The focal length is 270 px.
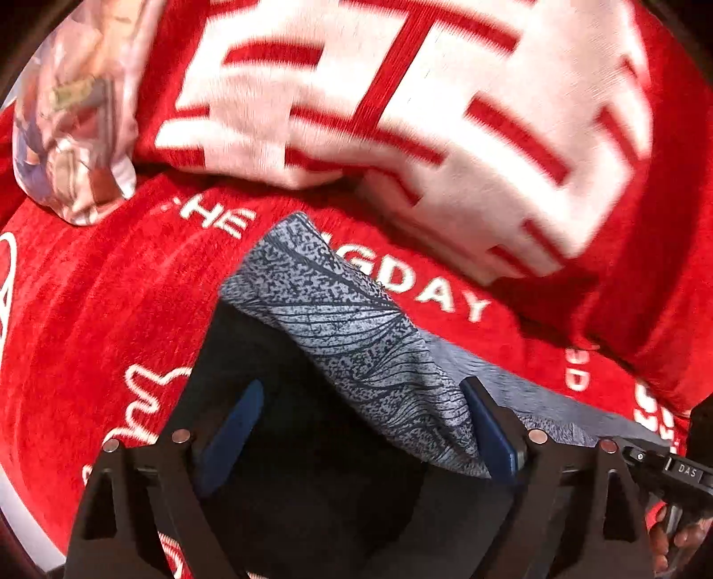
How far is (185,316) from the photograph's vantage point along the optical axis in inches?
6.16

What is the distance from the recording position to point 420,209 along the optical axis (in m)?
0.183

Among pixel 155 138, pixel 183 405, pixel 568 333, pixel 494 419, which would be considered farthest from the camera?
pixel 568 333

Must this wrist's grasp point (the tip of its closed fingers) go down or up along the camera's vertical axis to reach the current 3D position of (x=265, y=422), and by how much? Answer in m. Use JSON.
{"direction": "down", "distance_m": 0.028}

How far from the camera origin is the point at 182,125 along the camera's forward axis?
0.480ft

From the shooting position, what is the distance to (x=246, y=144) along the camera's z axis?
16.7 centimetres

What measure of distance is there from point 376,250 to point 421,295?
0.052 m

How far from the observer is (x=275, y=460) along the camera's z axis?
0.403ft

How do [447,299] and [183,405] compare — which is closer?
[183,405]

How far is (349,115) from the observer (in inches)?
5.64

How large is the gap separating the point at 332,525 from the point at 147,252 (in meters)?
0.225

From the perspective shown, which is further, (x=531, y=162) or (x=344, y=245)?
(x=344, y=245)

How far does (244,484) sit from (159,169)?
264 mm

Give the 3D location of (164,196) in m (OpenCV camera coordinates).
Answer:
(-0.169, -0.093, 0.183)

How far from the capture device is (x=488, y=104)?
11.9 cm

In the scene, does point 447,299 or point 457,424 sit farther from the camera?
point 447,299

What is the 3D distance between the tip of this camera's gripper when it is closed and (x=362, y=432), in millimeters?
39

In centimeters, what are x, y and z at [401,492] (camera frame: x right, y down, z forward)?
(2.5, 11.2, 13.3)

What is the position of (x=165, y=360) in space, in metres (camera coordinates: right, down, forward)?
(-0.123, 0.037, 0.141)

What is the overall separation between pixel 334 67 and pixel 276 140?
69mm

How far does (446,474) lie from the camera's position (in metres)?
0.143

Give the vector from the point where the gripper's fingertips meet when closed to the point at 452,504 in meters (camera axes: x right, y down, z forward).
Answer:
(0.060, 0.095, 0.004)

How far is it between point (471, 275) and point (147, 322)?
268mm

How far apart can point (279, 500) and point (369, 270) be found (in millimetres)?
171

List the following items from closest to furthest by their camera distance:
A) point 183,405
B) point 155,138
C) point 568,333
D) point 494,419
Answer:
point 494,419, point 183,405, point 155,138, point 568,333

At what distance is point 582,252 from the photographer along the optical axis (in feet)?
0.485

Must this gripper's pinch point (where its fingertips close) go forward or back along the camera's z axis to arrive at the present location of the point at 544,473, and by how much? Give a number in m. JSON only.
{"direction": "back", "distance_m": 0.078}
